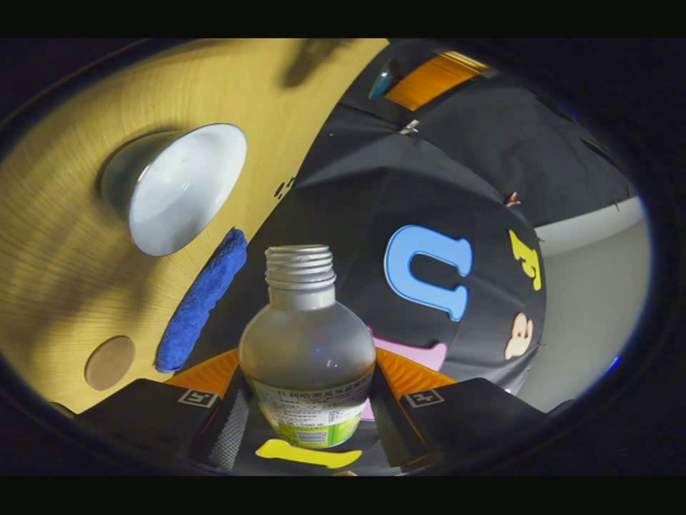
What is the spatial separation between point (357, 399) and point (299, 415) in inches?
1.20

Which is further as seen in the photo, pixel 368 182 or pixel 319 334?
pixel 368 182

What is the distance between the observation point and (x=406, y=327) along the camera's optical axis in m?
0.543

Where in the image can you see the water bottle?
(307, 343)

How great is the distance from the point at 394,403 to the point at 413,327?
0.519 metres

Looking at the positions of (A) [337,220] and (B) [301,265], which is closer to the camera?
(B) [301,265]

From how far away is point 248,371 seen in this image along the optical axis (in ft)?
0.287

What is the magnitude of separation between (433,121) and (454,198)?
26.0 centimetres

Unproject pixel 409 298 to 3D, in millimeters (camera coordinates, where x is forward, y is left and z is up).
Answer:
(565, -175, -119)

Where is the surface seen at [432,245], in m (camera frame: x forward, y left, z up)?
(0.597, -0.252, 0.038)

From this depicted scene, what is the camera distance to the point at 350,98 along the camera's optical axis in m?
0.503

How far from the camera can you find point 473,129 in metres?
0.469

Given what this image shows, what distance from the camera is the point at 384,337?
0.521m

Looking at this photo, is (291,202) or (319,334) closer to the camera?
(319,334)

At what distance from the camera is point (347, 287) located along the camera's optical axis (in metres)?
0.548

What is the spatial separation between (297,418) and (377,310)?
47.2 cm

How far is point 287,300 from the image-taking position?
0.307 ft

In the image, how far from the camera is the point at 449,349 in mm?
564
